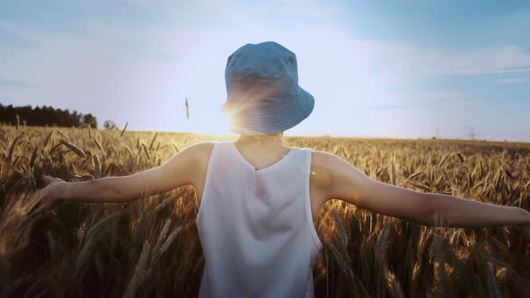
In camera coordinates, pixel 260,153 has a depth of 115.6 cm.
The blue bucket hat sits 115.3 cm from the camera.
In the real scene, the blue bucket hat at 264,90 and pixel 127,182 are separated by 45.9 cm, point to point.
The distance between the lens and pixel 127,182 is 118.2 cm.
